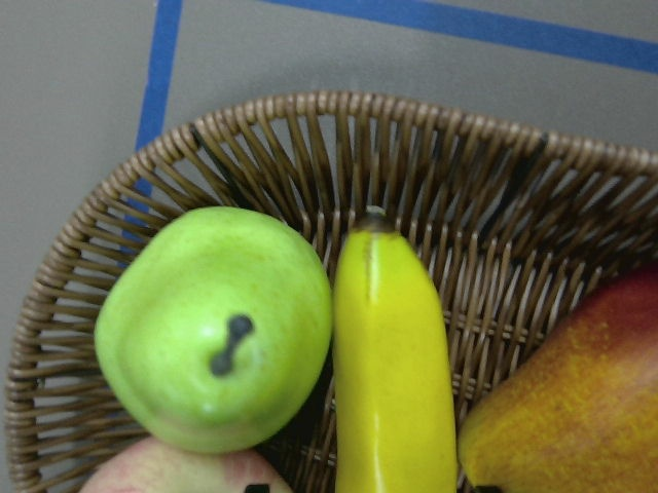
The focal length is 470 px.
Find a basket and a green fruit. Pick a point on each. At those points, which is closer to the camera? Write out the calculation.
Basket: at (410, 145), depth ≈ 15.5 cm
Green fruit: at (210, 328), depth ≈ 12.4 cm
Depths: 12.4 < 15.5
Closer: green fruit
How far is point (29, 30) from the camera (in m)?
0.195
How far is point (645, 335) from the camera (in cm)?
12.7
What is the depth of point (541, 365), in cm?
14.4
